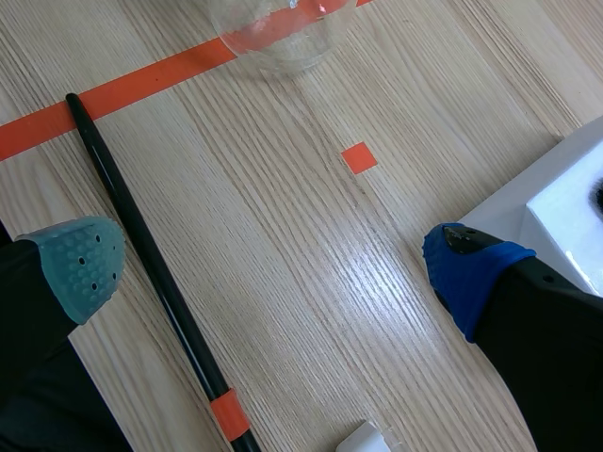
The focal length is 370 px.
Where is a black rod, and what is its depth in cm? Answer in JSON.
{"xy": [200, 355], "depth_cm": 20.5}
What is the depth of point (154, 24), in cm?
24.9
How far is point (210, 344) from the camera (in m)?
0.214
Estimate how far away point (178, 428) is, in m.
0.201
